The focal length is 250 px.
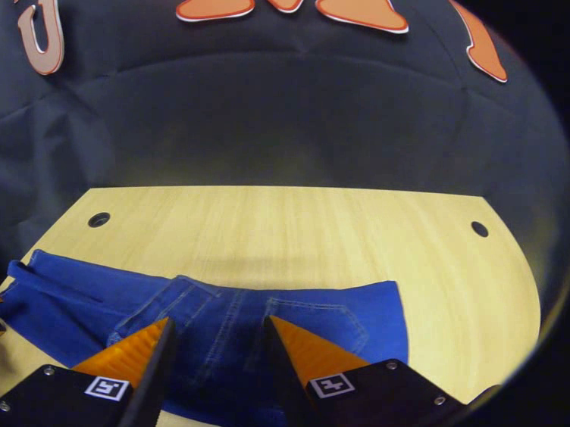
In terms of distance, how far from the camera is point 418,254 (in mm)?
350

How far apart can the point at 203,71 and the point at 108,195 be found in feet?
1.238

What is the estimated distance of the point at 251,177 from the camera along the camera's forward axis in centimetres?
46.7

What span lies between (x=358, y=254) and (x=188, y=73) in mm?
401

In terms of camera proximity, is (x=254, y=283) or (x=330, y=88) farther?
(x=330, y=88)

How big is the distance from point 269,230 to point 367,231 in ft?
0.539

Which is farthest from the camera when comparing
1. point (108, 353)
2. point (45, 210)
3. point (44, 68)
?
point (45, 210)

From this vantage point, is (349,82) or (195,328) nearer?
(195,328)

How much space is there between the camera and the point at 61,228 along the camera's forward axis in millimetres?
344

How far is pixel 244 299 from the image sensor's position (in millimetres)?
261

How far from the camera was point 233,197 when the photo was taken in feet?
1.485

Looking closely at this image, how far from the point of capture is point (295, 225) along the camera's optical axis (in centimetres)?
39.6

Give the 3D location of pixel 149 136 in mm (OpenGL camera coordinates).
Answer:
(-239, 166, -376)

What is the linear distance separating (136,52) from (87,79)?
119 mm

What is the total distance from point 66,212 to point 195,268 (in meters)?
0.392

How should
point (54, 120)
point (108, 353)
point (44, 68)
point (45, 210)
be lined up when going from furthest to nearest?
point (45, 210), point (54, 120), point (44, 68), point (108, 353)

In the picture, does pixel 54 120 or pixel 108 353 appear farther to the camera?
pixel 54 120

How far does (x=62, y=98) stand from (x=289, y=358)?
22.24 inches

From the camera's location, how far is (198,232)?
14.39 inches

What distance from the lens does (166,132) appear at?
0.376 metres

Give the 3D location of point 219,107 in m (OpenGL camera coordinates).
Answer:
(-0.095, 0.195, -0.349)

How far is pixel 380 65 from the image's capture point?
29.4 cm

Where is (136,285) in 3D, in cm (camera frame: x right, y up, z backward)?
(-18.7, -10.9, -25.8)
